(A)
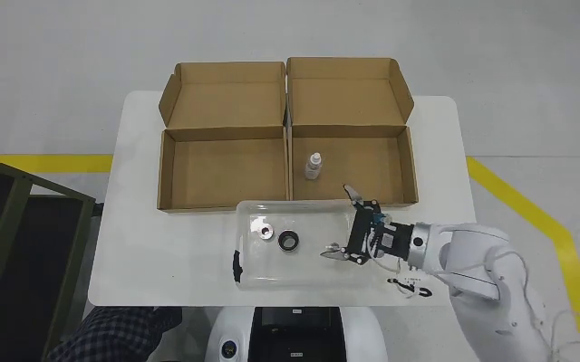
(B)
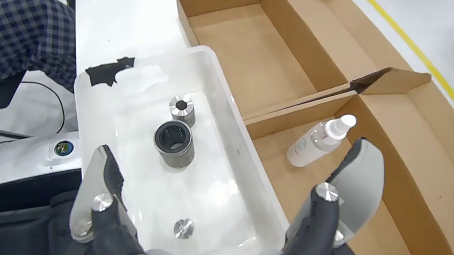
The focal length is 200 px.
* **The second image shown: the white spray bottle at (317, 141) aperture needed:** 4.0 cm
